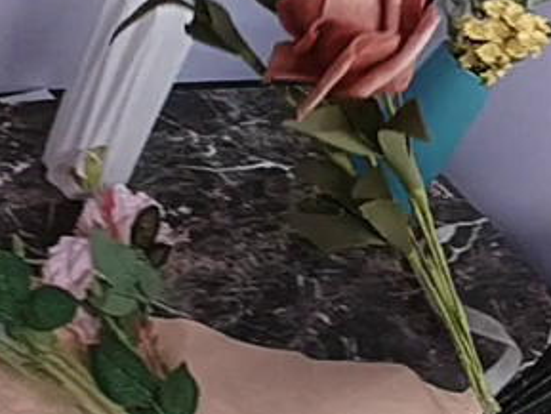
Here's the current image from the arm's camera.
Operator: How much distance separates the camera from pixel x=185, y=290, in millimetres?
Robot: Depth: 542 mm.
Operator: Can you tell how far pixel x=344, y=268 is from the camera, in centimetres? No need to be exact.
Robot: I'd estimate 66 cm.
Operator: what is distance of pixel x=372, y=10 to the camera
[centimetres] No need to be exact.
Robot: Looks like 18 cm.
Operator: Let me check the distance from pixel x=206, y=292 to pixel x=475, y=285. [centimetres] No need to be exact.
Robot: It's about 36 cm.
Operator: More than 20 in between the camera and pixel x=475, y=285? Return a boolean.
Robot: true
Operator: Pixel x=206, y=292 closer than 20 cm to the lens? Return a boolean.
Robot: false
